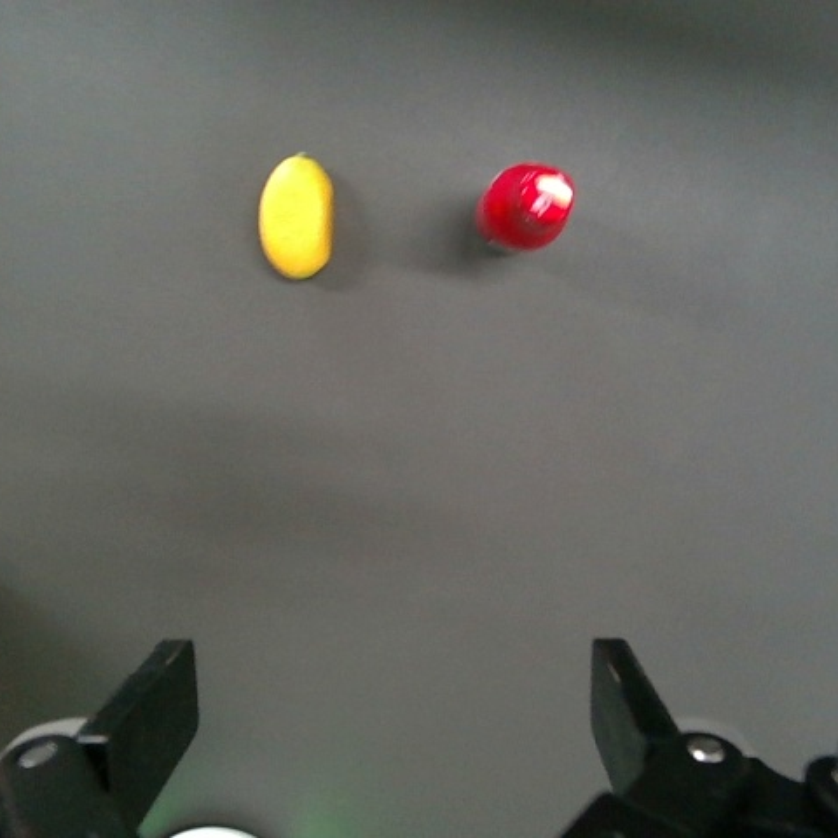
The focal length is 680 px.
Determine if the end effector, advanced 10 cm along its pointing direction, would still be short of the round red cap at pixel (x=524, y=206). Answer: yes
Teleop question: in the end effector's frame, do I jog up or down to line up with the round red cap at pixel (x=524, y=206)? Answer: up
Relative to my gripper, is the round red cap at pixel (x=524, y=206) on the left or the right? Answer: right
